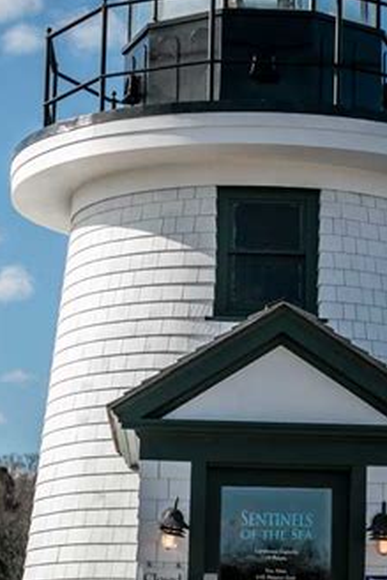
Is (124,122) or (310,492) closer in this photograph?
(310,492)

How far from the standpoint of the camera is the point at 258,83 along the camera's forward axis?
14.1 m

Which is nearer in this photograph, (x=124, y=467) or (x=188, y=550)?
(x=188, y=550)

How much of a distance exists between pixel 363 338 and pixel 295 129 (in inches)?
82.6

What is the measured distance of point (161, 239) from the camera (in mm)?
14250

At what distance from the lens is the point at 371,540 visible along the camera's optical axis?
35.4 ft

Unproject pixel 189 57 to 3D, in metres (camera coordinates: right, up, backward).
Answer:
(-0.03, 2.26, -14.43)

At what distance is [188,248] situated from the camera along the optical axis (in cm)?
1409

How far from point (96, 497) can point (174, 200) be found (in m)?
2.93

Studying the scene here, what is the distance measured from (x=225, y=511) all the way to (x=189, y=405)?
85cm

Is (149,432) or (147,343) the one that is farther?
(147,343)

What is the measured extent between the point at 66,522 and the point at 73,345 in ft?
6.00

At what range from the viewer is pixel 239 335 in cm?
1101

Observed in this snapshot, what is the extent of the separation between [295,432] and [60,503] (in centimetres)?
415

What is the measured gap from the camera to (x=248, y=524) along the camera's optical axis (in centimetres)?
1106

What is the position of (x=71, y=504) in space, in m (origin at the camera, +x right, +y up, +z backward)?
(-1.16, -2.05, -14.11)

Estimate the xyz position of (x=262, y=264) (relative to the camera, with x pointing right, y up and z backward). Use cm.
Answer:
(66, 24, -1405)

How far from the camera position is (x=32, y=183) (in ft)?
50.1

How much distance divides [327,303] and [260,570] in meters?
3.64

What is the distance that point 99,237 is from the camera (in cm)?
1489

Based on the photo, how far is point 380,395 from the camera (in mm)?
10821
